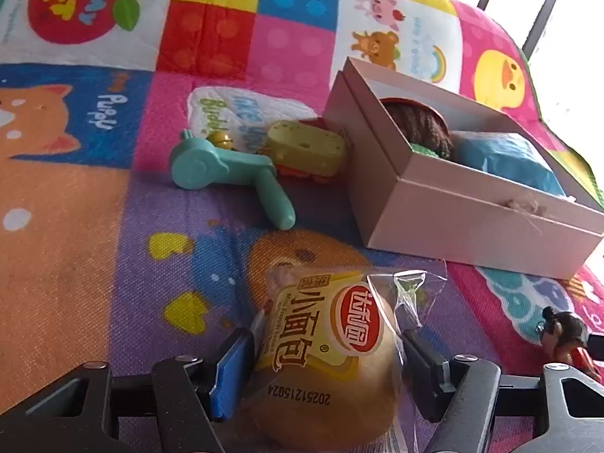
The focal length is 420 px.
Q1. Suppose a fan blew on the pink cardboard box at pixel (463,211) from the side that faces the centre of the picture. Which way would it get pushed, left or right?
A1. Right

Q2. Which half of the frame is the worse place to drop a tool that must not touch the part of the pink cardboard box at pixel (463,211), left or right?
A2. Right

